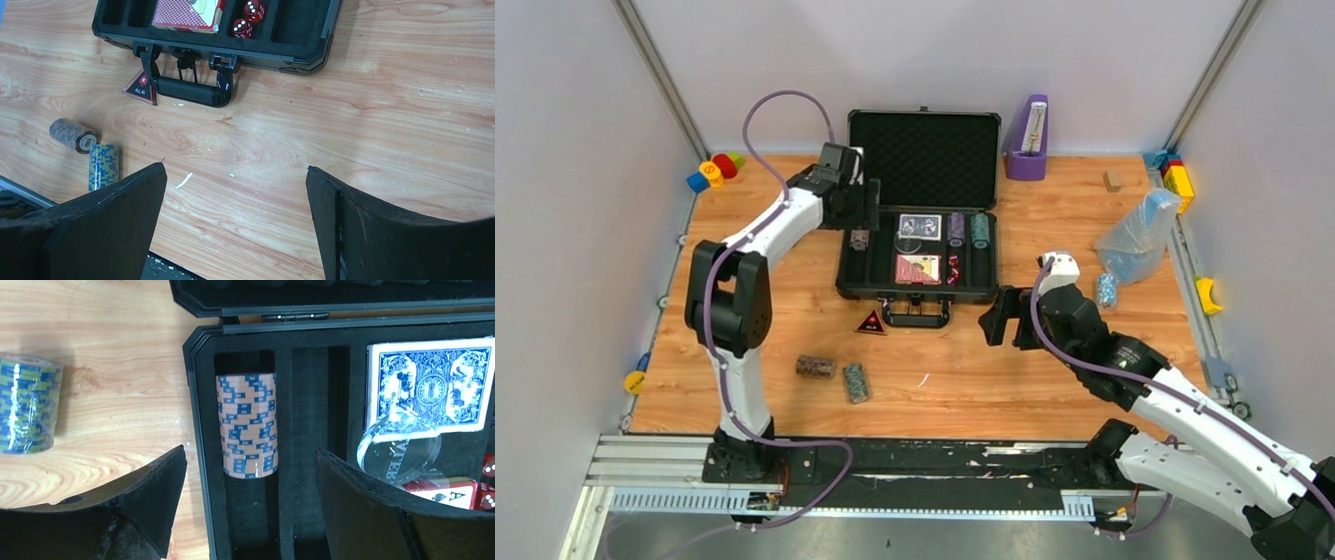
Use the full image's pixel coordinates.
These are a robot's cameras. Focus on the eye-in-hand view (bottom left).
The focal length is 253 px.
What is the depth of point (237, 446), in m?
0.162
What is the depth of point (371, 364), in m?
0.167
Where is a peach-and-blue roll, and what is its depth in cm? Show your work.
Location: (246, 426)
Opposite edges: (245, 374), (250, 479)
Span in pixels = √((250 − 245)² + (479 − 374)²) = 105 px
True span ≈ 6.9 cm
Distance = focal length × true span / span in pixels = 253 × 6.9 / 105 = 16.6 cm
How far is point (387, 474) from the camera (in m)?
0.185
